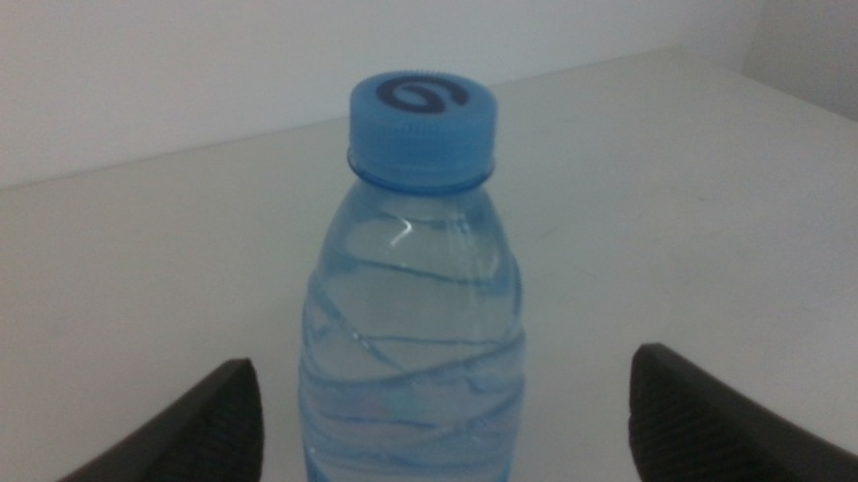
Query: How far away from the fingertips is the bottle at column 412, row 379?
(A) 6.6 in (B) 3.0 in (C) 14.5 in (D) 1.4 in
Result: A
